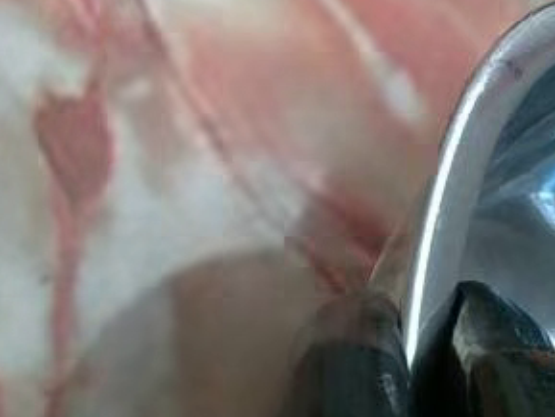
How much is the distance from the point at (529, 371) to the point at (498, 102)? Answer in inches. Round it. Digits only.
2
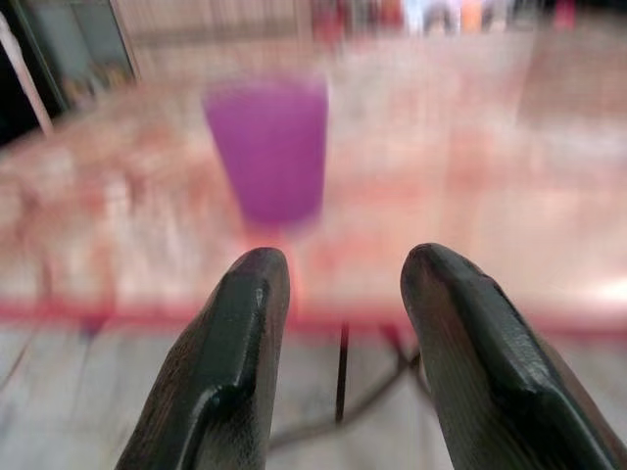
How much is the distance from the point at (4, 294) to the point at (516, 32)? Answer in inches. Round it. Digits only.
39
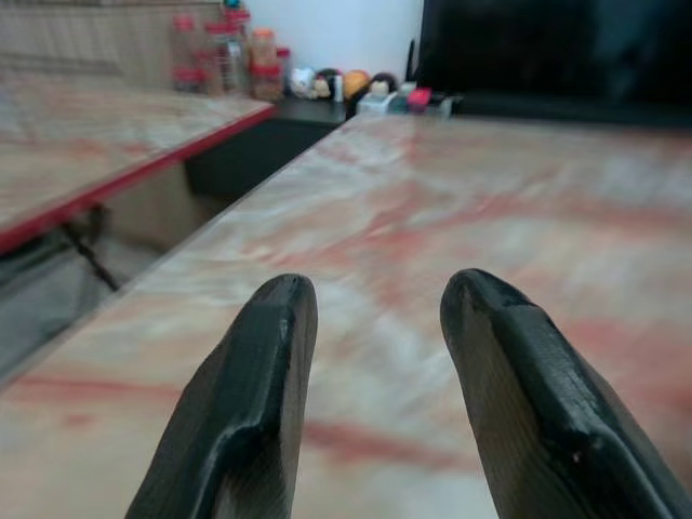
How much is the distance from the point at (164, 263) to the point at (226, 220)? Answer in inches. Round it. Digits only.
3
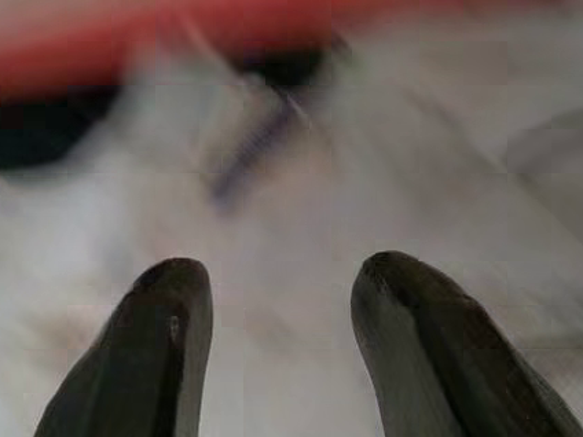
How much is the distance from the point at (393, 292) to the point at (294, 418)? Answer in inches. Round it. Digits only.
33
